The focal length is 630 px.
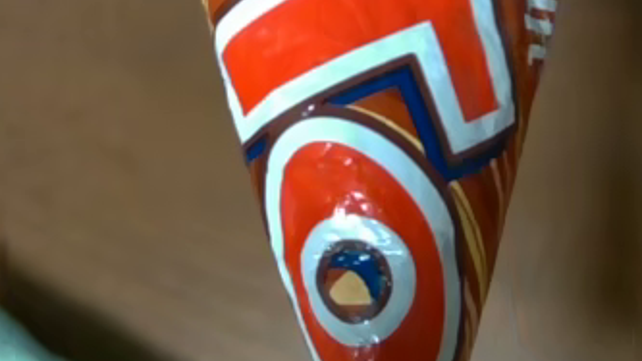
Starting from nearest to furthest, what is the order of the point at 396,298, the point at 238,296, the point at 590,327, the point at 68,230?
the point at 396,298 → the point at 590,327 → the point at 238,296 → the point at 68,230

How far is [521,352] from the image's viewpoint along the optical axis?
0.197m

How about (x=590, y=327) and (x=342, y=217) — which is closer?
(x=342, y=217)

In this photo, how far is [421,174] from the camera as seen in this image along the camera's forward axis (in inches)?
2.52

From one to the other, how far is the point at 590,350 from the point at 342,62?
0.533 ft

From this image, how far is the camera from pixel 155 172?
255mm

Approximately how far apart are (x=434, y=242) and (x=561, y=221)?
0.483 ft

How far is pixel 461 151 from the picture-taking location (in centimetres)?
6.5

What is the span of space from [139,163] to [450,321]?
212 millimetres

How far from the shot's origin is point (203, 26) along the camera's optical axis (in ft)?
0.826

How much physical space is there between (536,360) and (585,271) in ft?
0.107

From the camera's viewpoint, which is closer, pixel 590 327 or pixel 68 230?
pixel 590 327

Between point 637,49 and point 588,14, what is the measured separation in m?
0.019

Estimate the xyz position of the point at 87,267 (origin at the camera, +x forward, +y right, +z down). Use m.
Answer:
(0.264, -0.094, 0.036)

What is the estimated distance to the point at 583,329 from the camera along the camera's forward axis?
7.50 inches

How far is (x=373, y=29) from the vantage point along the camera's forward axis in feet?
0.217

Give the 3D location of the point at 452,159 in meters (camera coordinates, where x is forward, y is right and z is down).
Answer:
(0.065, 0.014, -0.002)

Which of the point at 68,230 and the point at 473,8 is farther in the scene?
the point at 68,230

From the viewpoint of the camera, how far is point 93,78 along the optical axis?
0.887ft

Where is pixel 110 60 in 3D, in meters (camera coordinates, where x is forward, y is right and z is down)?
(0.268, -0.086, -0.049)

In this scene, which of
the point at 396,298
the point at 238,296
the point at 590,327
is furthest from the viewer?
the point at 238,296

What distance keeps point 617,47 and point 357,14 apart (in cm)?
15.8

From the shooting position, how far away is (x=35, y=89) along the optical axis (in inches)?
11.08
